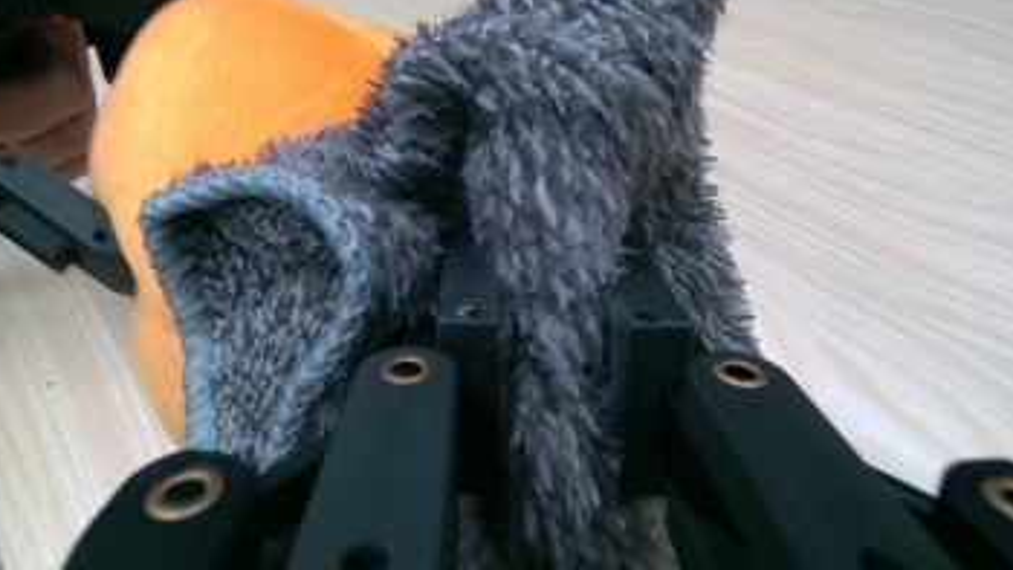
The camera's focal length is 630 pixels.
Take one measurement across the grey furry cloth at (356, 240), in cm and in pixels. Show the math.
Physical span: about 8.7 cm
Edge pixels: (149, 247), (722, 230)
Span in the image = sqrt((722 - 149)^2 + (247 - 230)^2) = 573 px
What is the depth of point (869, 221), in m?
0.266
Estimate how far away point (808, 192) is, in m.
0.282
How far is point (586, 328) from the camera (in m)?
0.076
